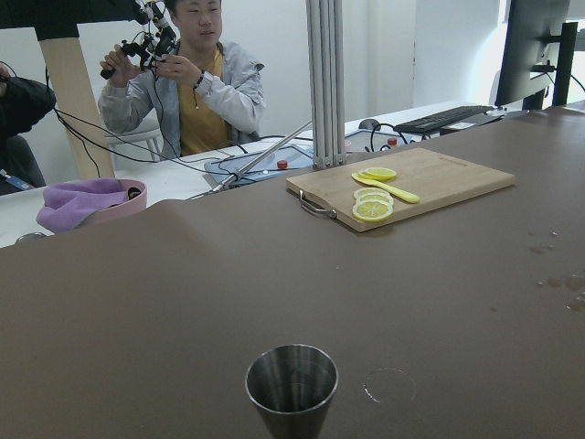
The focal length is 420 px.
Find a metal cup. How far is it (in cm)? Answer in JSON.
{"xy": [291, 381], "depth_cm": 23.3}
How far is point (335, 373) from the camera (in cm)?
21.5
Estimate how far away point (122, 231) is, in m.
0.672
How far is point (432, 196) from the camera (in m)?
0.669
